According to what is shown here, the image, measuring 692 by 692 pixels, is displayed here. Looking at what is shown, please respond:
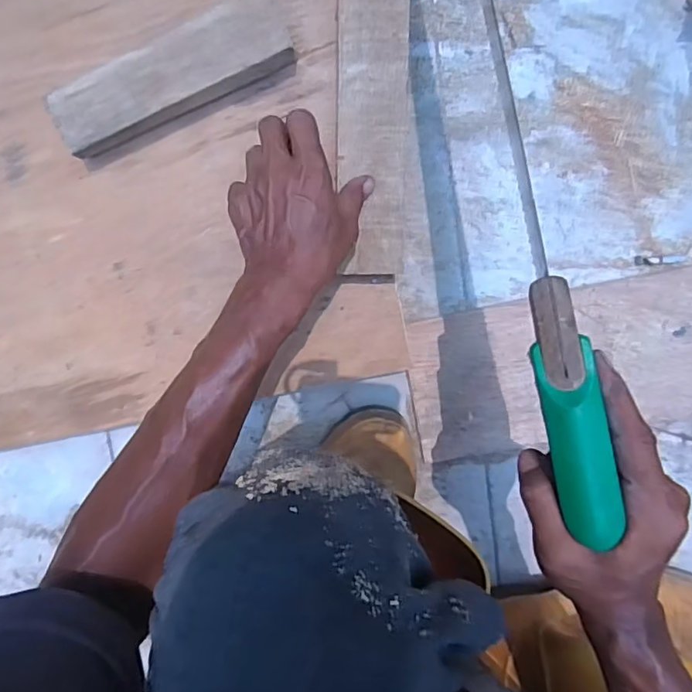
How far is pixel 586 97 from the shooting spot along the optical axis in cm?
50.8

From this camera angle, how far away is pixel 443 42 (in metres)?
0.50

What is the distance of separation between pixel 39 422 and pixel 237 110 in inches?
13.89

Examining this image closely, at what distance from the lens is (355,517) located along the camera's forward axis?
0.21 metres

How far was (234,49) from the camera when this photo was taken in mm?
394

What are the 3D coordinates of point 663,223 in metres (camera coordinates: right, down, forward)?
(0.304, -0.122, 0.537)

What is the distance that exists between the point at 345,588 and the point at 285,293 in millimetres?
203

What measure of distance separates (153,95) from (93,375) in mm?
263

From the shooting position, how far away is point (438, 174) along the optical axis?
52.4cm

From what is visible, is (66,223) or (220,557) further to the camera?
(66,223)

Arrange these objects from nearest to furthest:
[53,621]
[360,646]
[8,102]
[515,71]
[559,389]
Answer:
[360,646] < [53,621] < [559,389] < [8,102] < [515,71]

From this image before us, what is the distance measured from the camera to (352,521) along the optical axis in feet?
0.68

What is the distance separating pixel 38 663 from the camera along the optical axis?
236 millimetres

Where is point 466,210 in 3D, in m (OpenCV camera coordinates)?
(0.117, -0.137, 0.533)

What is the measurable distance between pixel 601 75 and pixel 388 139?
24.3 cm

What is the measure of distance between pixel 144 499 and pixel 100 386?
0.733 ft

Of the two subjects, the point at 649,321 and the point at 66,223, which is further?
the point at 649,321

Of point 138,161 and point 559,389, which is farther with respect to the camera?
point 138,161

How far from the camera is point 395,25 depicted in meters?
0.40

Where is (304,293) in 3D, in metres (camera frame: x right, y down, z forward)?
(-0.030, -0.037, 0.354)

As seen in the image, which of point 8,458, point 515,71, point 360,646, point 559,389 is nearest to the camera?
point 360,646

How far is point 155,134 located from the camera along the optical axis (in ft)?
1.45

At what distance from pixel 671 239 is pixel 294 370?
1.271 feet
